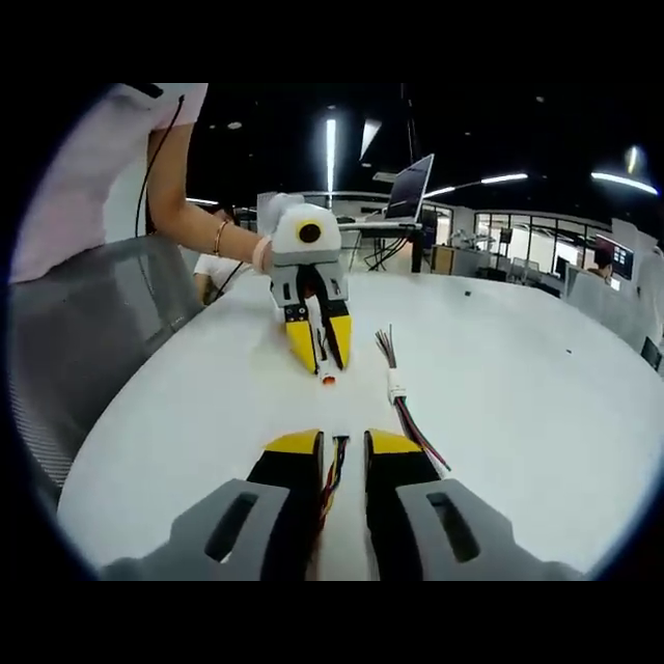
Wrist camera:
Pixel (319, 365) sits 195 mm from the camera.
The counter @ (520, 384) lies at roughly 154 mm from the camera.
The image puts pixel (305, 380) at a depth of 175 mm.
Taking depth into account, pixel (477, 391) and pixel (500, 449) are 62 mm apart.
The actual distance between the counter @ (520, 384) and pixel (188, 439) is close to 281 mm.
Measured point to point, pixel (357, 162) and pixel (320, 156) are 868 mm apart.
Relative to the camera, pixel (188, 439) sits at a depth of 109 mm.
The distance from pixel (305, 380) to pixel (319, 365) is 24 mm.
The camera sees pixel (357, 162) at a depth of 3577 mm.
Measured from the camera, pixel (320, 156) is 3206 mm away.
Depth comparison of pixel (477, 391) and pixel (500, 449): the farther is pixel (477, 391).
